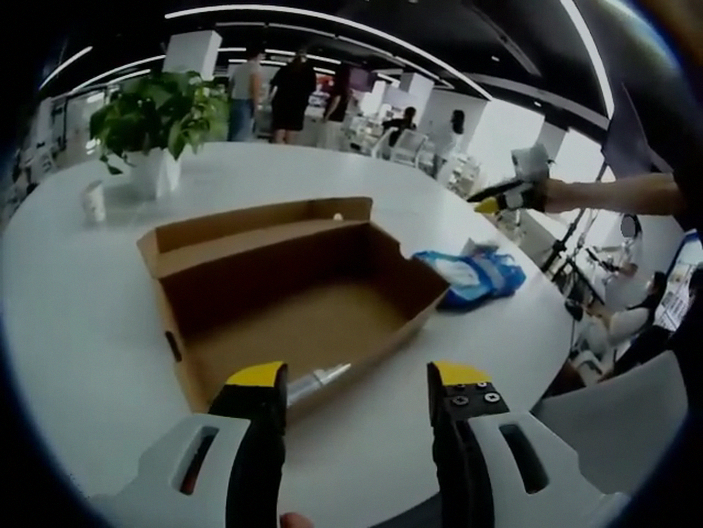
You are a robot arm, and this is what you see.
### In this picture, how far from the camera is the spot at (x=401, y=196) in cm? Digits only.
75.4

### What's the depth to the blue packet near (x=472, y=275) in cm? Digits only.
41.6

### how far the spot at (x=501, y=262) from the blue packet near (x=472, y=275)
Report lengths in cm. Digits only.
11.5

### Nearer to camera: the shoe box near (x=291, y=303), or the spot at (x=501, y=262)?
shoe box near (x=291, y=303)

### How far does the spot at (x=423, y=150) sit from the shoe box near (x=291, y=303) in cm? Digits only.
332.7

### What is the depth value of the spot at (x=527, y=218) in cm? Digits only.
195.1

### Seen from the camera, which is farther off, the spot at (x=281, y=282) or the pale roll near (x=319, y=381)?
spot at (x=281, y=282)

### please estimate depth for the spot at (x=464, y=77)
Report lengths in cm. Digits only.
372.4

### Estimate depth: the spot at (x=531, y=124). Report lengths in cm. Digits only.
335.6

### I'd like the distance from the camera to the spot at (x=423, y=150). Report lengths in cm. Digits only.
298.7

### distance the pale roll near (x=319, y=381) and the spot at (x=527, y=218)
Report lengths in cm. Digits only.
258.1

